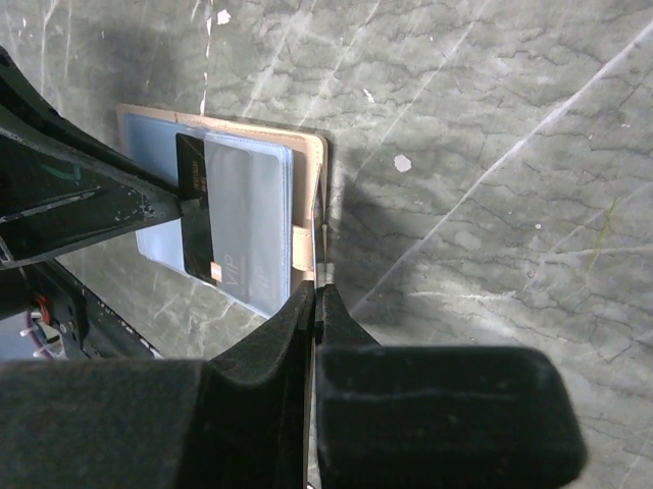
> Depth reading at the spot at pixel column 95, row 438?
3.0 cm
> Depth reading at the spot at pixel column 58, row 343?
45.4 cm
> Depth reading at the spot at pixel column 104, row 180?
19.1 cm
